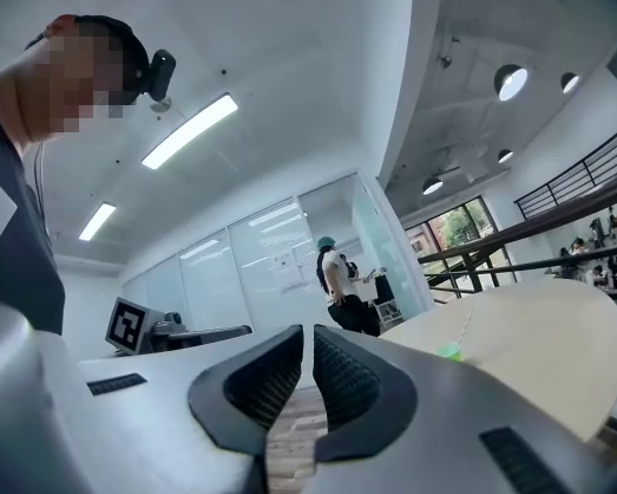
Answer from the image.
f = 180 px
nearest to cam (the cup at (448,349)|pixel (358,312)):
the cup at (448,349)
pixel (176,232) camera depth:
2.59 metres
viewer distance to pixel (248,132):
2.28 metres
